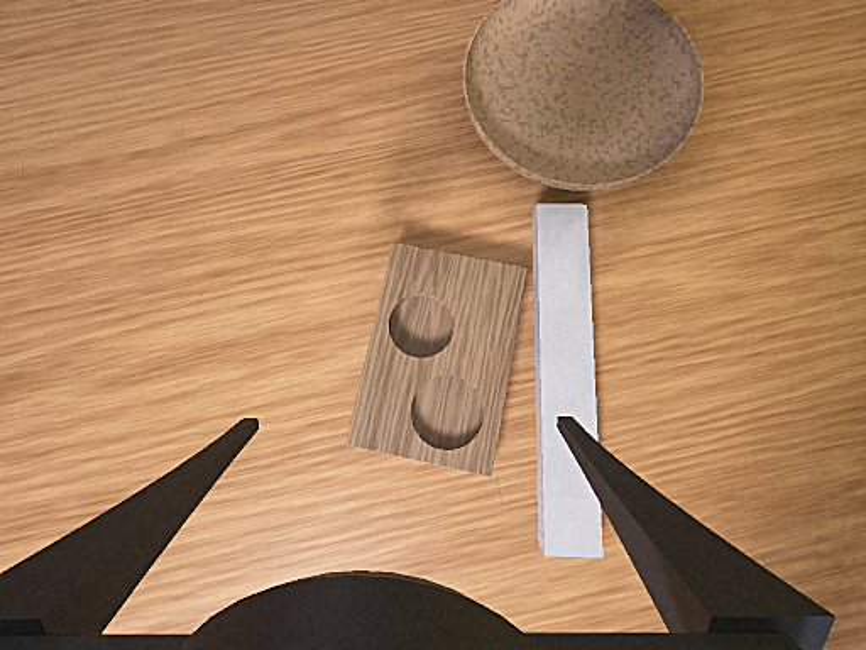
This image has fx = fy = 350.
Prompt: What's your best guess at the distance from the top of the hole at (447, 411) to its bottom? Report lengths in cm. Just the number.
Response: 0.6

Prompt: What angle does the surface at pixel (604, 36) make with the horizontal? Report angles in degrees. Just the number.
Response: 0

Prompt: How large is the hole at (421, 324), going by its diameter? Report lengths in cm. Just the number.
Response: 3.5

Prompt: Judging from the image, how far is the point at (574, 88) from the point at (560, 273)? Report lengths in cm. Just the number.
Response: 12.1

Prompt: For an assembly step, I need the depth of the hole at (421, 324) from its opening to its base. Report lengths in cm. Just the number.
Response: 0.8

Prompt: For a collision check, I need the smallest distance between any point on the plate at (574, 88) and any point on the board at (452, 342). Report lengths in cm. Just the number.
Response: 4.9

